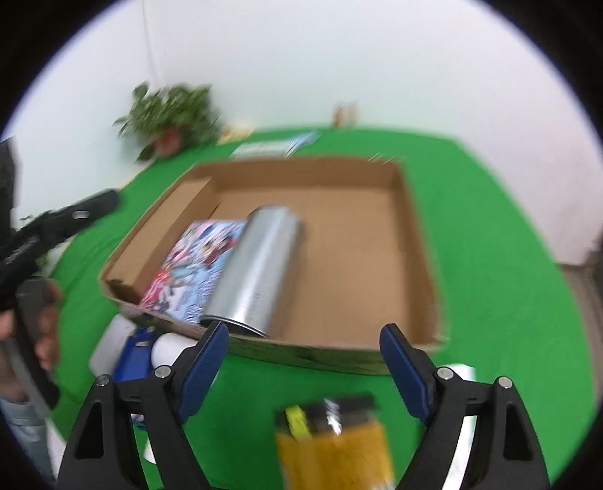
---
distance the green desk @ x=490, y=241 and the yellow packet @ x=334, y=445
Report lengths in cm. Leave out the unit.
38.8
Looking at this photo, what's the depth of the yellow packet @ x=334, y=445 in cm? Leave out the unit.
10.4
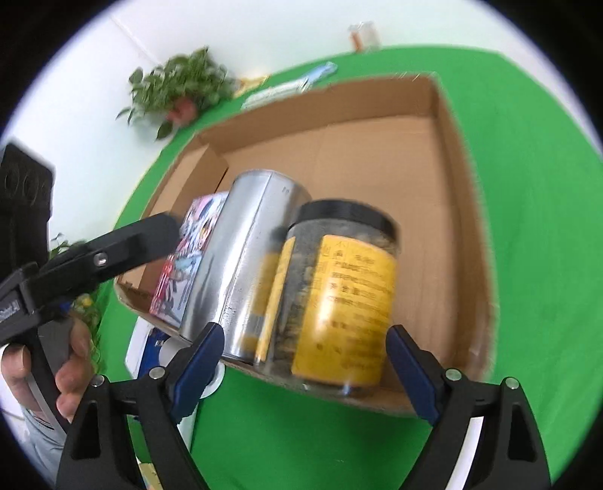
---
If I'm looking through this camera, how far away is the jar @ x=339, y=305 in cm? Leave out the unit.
11.5
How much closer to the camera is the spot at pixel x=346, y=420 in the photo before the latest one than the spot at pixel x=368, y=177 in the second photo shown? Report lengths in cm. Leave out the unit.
13.2
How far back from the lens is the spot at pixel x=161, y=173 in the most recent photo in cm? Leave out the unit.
62.5
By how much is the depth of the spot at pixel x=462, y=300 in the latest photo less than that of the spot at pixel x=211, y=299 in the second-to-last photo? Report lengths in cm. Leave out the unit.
4.6
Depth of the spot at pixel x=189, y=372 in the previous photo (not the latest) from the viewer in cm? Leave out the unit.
6.9
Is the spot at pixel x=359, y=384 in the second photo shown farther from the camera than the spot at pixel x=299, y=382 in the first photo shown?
No
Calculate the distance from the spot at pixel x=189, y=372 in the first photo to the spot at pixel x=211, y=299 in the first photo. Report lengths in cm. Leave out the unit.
13.0
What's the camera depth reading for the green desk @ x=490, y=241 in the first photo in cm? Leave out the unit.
30.0
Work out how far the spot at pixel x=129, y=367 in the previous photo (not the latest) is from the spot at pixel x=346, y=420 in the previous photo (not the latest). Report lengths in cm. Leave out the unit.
23.8
